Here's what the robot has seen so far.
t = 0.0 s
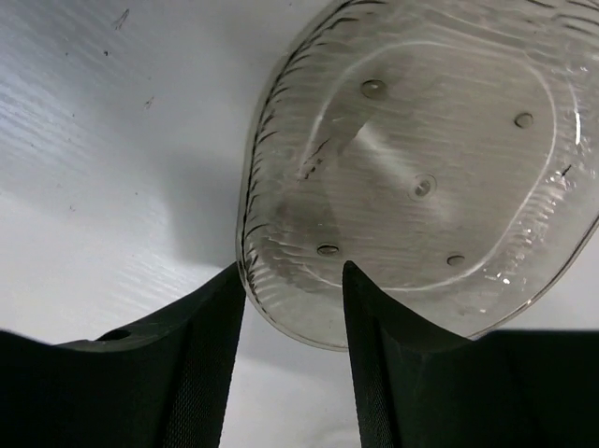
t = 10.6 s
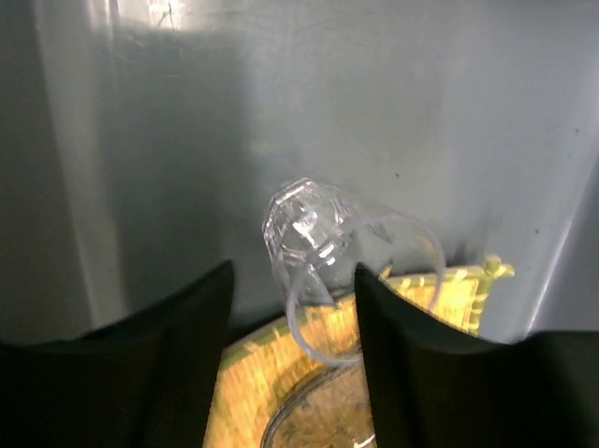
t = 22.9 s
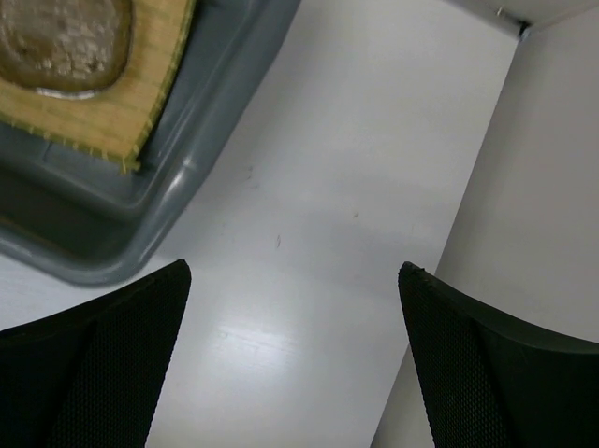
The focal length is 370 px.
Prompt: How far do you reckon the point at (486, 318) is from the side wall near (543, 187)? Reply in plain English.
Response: Somewhere around 16.5 inches.

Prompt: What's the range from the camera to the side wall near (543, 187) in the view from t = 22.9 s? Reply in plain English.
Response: 16.9 inches from the camera.

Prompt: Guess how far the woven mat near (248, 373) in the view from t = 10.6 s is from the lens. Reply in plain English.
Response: It's roughly 8.3 inches from the lens.

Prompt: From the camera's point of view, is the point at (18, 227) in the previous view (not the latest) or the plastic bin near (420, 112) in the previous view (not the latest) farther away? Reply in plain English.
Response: The plastic bin near (420, 112) in the previous view (not the latest), it's more distant.

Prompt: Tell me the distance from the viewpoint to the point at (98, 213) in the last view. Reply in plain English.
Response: I'd say 15.9 inches.

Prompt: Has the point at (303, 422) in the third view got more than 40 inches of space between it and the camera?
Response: nope

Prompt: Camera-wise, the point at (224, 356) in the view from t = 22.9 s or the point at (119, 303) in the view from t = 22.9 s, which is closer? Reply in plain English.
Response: The nearer one is the point at (119, 303) in the view from t = 22.9 s.

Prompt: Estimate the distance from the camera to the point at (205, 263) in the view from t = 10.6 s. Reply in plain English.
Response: It's roughly 7.3 inches from the lens.

